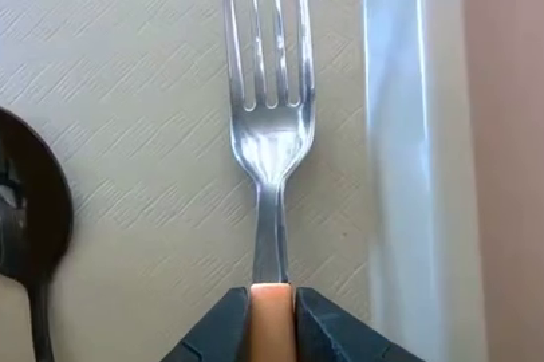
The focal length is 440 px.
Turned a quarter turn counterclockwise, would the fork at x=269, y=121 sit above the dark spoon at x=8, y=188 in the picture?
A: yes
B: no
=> A
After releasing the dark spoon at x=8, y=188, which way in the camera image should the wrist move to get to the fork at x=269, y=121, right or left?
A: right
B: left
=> A
